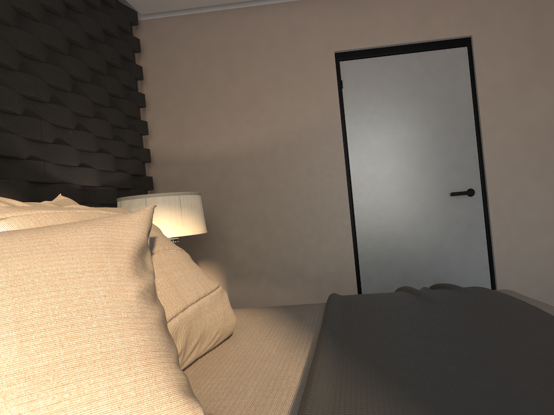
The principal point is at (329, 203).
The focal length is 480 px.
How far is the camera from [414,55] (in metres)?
3.51

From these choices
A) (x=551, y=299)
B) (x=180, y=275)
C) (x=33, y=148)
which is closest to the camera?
(x=180, y=275)

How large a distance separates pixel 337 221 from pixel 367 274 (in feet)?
1.49

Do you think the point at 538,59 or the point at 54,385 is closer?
the point at 54,385

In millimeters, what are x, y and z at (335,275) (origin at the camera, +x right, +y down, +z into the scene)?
(46, 532, 3488)

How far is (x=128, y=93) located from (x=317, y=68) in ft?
4.37

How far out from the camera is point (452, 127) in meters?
3.49

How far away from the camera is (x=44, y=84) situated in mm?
2297

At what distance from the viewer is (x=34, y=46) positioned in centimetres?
224

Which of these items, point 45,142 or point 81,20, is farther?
point 81,20

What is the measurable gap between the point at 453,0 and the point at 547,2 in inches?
26.0

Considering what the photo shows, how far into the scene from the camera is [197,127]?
357 cm

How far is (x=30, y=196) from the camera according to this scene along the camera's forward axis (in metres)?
2.14

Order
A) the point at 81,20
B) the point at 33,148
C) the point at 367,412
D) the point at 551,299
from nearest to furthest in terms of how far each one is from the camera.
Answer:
the point at 367,412
the point at 33,148
the point at 81,20
the point at 551,299

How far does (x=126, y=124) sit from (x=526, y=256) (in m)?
2.90

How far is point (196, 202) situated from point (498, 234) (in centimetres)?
212

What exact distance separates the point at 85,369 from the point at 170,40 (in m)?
3.41

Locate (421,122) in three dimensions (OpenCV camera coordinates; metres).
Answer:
(0.68, -0.59, 3.50)

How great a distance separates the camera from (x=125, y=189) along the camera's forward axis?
10.1 feet

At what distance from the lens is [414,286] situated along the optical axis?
138 inches

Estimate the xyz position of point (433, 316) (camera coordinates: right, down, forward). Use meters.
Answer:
(0.28, 0.31, 1.27)

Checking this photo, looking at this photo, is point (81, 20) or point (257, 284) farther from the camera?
point (257, 284)

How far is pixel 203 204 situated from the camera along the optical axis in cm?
356
